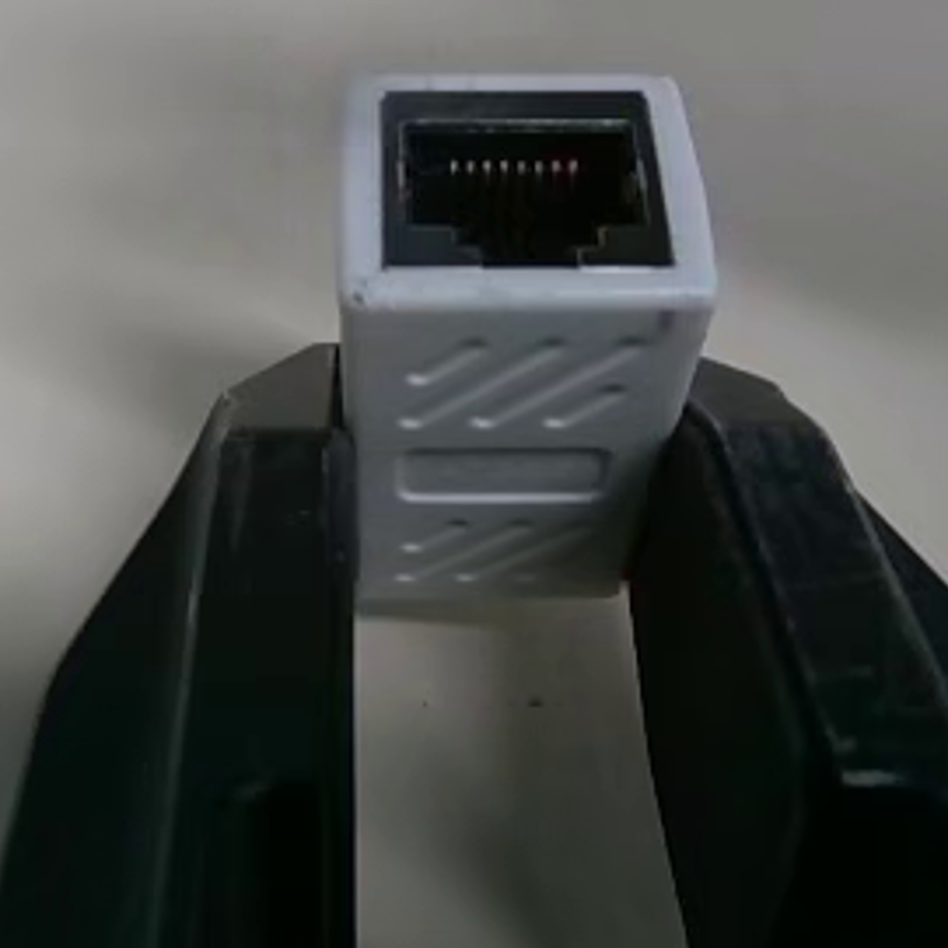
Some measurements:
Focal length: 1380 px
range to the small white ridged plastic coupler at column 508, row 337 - 7.7cm
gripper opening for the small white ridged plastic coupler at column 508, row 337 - 2.0cm
